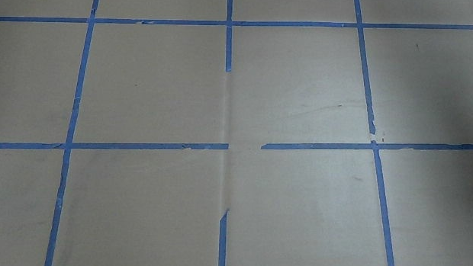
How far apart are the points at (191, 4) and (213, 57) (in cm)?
12.1
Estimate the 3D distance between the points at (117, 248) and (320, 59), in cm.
45.0
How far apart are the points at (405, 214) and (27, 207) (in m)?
0.571
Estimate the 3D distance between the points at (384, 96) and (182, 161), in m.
0.357
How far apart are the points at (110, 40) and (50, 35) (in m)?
0.106
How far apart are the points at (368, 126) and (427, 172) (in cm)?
11.8
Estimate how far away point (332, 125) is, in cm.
88.0
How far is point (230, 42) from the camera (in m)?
0.948
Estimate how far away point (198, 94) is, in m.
0.899
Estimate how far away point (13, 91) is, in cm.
87.9
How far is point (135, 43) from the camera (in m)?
0.942
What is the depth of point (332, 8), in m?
0.992
